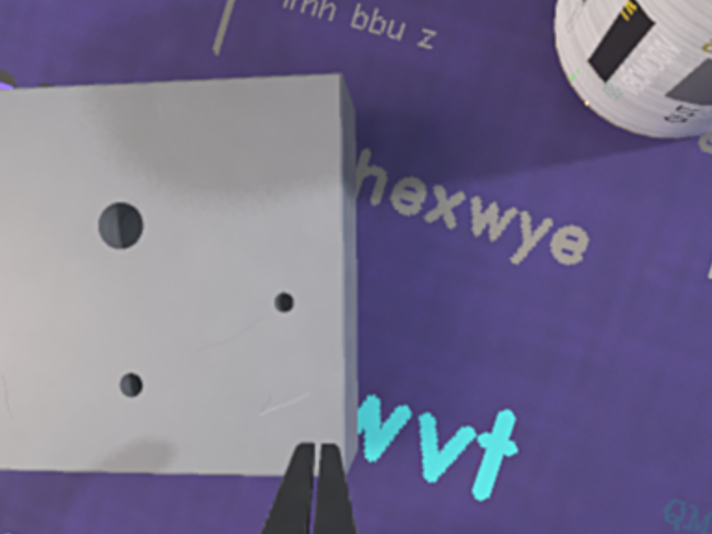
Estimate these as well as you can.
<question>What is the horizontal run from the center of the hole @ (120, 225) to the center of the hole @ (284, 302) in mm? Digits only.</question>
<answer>39</answer>
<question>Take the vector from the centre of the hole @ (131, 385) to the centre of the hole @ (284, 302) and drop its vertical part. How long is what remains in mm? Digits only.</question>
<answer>38</answer>
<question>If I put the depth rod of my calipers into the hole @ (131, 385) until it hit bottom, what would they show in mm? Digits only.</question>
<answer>9</answer>
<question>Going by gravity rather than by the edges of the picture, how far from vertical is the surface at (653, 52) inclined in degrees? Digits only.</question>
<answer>0</answer>
